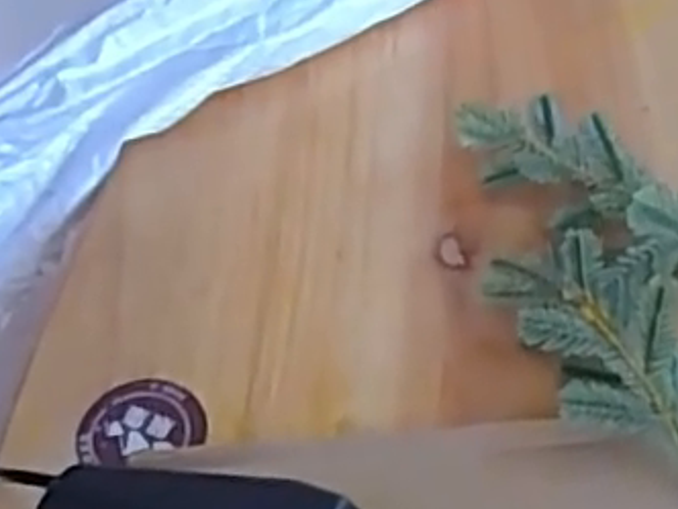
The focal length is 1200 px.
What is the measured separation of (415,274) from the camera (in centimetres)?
36.9

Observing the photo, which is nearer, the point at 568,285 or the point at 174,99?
the point at 568,285

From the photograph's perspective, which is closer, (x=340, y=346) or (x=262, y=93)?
(x=340, y=346)

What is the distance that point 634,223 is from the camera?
0.346 metres

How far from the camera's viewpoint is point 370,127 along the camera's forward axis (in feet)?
1.345

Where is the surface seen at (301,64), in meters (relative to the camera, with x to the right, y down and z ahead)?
(-0.014, -0.068, 0.428)

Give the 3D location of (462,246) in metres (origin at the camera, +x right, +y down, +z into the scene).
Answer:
(0.039, -0.003, 0.375)

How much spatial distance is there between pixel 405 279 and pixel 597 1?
0.150m

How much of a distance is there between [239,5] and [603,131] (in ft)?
0.415

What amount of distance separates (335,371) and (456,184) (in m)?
0.078

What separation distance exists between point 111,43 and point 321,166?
7.8cm

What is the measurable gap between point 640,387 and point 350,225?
106mm

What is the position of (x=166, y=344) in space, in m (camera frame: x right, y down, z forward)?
(-0.050, 0.026, 0.354)

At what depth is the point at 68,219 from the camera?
404 mm

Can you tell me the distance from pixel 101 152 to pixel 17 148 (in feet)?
0.092

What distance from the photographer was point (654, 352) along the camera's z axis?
1.039 ft

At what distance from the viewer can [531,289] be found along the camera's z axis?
34.3 cm

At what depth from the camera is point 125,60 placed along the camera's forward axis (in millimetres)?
389

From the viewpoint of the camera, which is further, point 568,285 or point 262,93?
point 262,93

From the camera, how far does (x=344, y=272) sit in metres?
0.367

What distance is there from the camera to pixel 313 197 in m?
0.386
